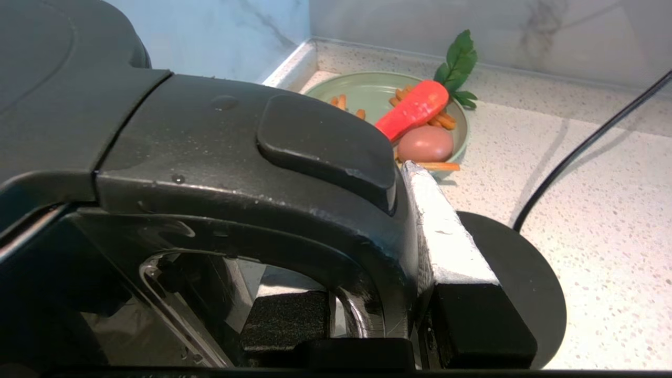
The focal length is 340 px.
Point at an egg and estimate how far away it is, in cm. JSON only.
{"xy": [426, 143], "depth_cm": 33.4}
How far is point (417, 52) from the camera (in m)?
0.45
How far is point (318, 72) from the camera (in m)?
0.49
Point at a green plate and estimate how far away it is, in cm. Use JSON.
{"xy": [367, 88], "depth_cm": 44.4}
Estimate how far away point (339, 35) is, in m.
0.47
